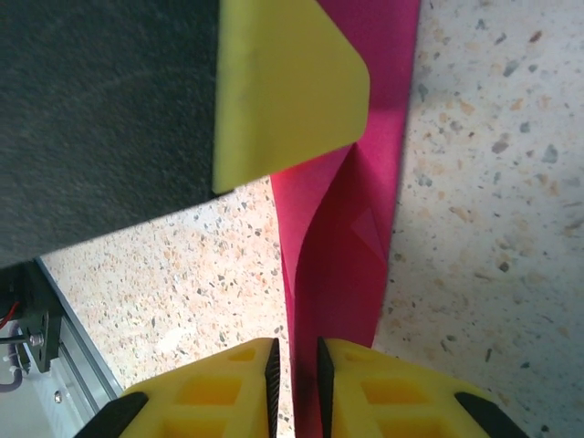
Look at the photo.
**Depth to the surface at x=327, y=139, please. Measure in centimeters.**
6 cm

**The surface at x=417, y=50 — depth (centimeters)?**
9 cm

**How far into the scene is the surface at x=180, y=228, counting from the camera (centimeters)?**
17 cm

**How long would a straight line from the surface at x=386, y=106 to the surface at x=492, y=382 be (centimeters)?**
7 cm

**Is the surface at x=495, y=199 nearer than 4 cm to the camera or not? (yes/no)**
no

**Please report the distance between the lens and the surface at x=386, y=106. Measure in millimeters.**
95 mm

